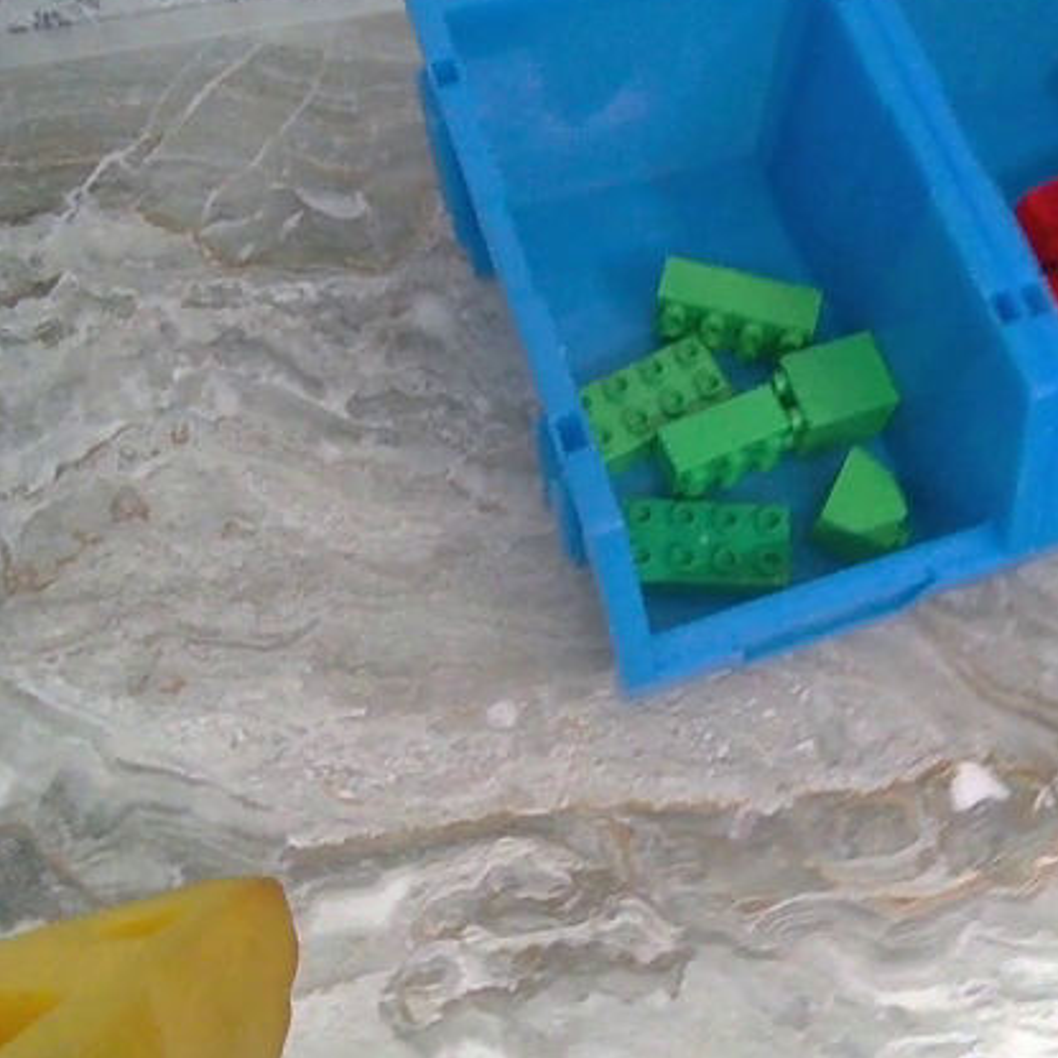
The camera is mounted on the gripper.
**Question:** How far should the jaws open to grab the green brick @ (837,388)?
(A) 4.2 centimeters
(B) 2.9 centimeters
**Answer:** A

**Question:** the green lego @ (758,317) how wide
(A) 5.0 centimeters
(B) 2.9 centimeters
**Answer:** B

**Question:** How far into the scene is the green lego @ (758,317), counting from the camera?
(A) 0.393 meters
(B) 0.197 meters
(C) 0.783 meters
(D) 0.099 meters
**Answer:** A

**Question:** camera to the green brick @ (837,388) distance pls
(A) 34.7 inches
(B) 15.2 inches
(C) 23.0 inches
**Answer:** B

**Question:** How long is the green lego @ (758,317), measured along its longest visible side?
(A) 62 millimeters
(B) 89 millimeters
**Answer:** A

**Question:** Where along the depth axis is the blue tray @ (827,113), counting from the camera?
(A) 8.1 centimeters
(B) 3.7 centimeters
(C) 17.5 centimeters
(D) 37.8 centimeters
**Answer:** D

